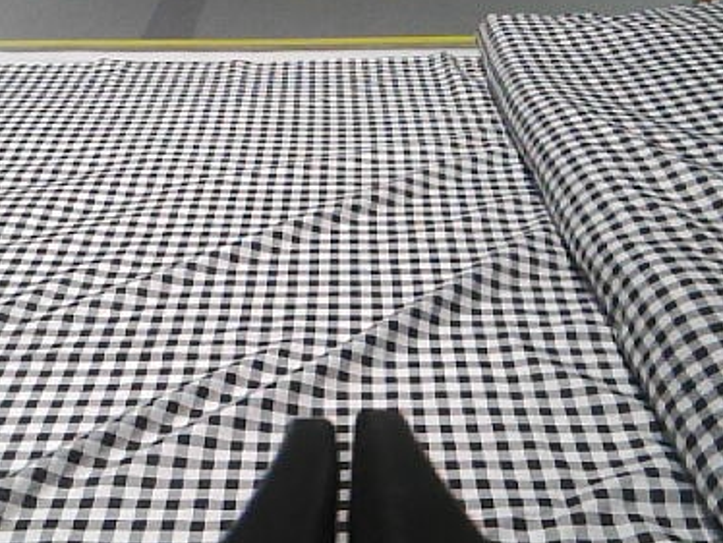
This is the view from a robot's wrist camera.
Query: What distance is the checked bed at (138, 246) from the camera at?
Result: It's 93.6 cm away.
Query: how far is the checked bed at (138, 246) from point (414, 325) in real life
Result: I'd say 29.7 cm.
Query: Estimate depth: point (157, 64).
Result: Around 135.7 cm.
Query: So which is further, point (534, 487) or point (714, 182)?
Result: Point (714, 182) sits farther back.
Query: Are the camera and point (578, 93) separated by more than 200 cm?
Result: no
